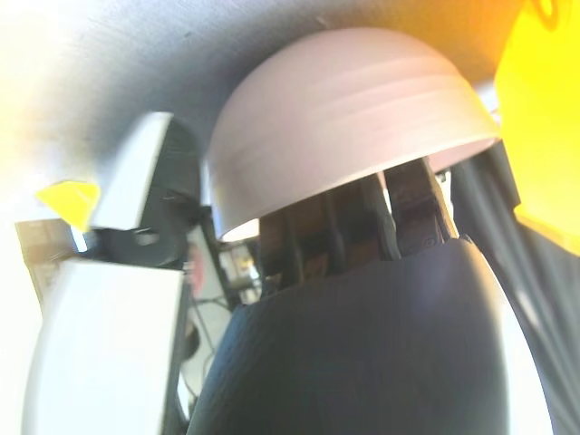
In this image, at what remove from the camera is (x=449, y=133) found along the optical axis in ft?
0.33

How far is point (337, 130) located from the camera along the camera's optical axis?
0.10 metres

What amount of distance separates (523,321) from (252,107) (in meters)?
0.90

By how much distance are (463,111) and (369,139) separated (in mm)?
40

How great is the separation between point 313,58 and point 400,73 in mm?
32

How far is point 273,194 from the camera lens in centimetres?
10.1

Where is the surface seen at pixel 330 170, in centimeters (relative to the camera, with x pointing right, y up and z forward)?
(0.6, 1.9, 9.4)

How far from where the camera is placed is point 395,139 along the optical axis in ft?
0.31

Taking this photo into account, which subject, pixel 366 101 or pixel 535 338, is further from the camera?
pixel 535 338

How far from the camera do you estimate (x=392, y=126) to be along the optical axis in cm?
9.7

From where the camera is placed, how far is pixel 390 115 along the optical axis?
0.10 meters

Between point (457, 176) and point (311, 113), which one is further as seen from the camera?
point (457, 176)

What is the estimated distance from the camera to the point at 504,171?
2.466 ft

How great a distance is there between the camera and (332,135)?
0.320 ft

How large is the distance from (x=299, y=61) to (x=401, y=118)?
4.5 centimetres

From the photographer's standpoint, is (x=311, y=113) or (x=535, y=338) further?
(x=535, y=338)

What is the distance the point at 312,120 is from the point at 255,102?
1.08 inches

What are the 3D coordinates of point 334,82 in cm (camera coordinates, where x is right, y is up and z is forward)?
(0.9, 5.2, 10.4)

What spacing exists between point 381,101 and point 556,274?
86.0 centimetres

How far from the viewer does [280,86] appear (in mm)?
110

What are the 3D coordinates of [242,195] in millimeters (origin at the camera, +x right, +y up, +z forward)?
(-25, 13, 110)
